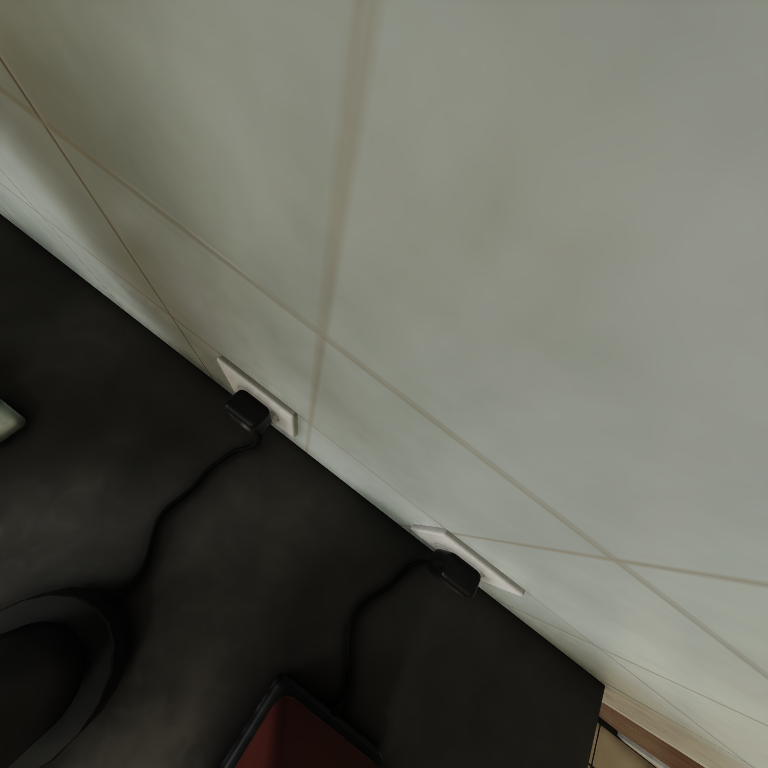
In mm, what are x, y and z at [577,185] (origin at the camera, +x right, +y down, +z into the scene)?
(28, -29, 45)

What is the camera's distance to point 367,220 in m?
0.072

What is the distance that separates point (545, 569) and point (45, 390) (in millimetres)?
519

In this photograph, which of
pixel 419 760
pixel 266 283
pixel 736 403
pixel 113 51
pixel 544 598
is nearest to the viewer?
pixel 736 403

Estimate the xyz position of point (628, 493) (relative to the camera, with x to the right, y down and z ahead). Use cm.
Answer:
(7.1, 3.2, 8.9)

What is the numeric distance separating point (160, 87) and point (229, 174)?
0.073ft

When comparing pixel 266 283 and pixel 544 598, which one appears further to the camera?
pixel 544 598

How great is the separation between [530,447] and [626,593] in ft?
0.351

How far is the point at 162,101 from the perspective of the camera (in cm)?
8.2

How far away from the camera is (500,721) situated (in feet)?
1.132

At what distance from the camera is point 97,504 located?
327mm

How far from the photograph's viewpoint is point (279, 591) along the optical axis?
33.8cm

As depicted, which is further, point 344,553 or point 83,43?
point 344,553

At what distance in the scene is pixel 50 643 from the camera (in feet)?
0.794

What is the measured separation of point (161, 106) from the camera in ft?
0.273

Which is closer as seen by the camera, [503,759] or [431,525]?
[431,525]

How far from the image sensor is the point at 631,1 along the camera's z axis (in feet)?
0.105

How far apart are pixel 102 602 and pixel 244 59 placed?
0.420 meters

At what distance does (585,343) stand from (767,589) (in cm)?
9.4

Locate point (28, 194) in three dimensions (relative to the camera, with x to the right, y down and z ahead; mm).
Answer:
(-278, -148, 242)

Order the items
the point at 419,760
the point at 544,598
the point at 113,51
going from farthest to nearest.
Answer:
the point at 419,760 → the point at 544,598 → the point at 113,51

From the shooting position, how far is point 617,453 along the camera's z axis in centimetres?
8.0

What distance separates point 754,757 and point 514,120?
436 mm
